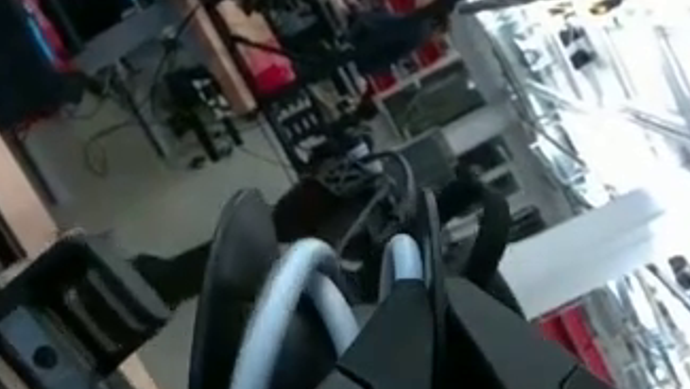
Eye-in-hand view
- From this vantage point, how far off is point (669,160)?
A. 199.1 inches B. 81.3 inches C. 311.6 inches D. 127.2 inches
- A
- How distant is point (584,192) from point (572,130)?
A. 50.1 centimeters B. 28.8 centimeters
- A
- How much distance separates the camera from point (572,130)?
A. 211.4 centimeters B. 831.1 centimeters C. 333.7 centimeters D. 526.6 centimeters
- D
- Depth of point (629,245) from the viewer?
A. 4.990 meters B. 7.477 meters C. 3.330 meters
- A
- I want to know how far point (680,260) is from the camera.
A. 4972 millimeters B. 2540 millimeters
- A
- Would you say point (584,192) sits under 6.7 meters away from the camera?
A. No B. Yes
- B
